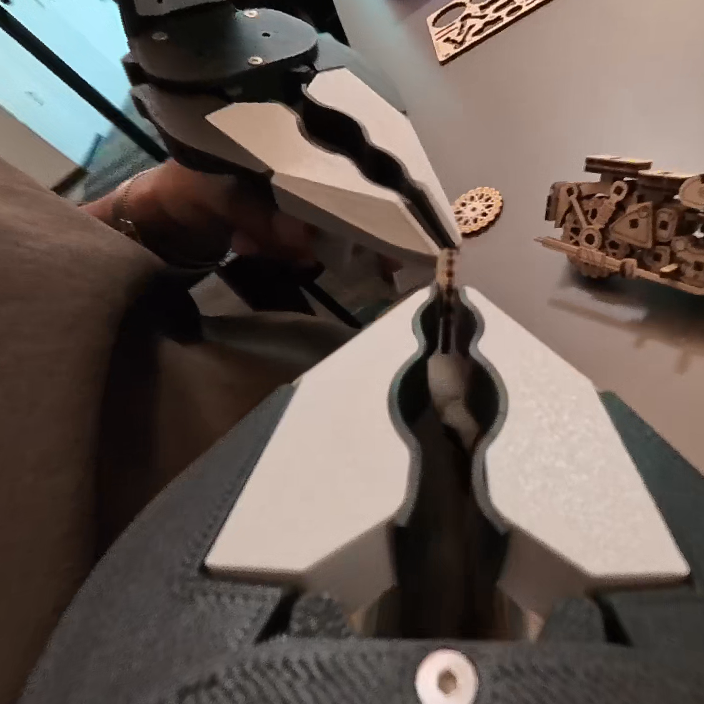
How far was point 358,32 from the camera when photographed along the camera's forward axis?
51.6 centimetres

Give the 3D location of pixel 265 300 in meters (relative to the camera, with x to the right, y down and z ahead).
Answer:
(-0.053, -0.037, 0.364)

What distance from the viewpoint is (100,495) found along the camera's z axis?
0.601 feet

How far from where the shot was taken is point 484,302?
118 millimetres

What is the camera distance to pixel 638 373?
0.573 ft

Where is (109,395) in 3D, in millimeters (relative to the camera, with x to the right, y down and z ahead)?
(-85, 15, 209)

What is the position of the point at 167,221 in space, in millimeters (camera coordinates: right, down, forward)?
(-93, -71, 291)

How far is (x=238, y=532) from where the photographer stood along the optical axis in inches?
2.91

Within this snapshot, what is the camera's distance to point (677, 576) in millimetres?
58

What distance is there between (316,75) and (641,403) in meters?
0.181

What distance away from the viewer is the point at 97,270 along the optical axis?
22.7cm

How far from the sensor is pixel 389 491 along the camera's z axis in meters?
0.075

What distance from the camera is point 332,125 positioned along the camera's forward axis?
0.197m
